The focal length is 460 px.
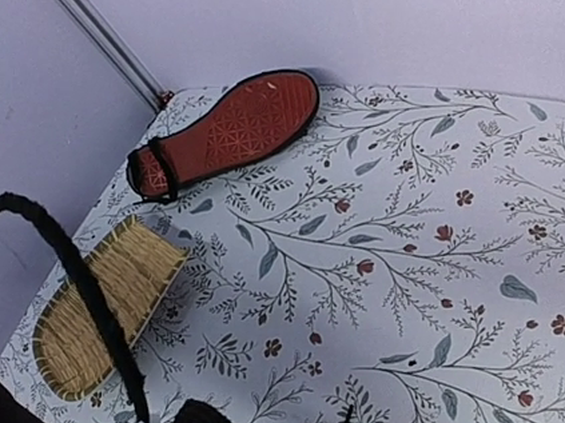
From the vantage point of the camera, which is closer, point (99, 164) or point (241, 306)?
point (241, 306)

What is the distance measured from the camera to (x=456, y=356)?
1.004 feet

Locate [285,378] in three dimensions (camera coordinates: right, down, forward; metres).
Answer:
(0.003, 0.136, 0.355)

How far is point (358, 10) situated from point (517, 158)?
8.57 inches

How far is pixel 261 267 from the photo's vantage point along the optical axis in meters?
0.435

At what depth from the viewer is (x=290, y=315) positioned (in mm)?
388

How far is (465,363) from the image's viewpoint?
299mm

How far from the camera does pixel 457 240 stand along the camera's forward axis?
362mm

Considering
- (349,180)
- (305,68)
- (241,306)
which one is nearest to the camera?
(241,306)

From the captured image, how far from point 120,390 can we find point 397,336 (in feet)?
0.911

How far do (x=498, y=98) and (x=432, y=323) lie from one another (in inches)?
9.91

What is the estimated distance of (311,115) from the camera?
506mm

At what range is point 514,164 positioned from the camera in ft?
1.237

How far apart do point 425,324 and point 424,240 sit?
7.7cm

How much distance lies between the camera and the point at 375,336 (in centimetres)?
34.3

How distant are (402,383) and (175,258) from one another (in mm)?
253

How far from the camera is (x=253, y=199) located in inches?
19.50

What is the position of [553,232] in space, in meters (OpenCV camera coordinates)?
(0.220, 0.013, 0.325)

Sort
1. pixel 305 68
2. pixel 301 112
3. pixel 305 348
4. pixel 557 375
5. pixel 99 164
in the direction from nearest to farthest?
pixel 557 375 → pixel 305 348 → pixel 301 112 → pixel 305 68 → pixel 99 164

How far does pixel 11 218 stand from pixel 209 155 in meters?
0.344

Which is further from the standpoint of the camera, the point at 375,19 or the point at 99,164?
the point at 99,164

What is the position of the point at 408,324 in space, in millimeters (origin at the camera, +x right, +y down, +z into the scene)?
(98, 86, 338)

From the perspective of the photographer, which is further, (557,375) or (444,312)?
(444,312)
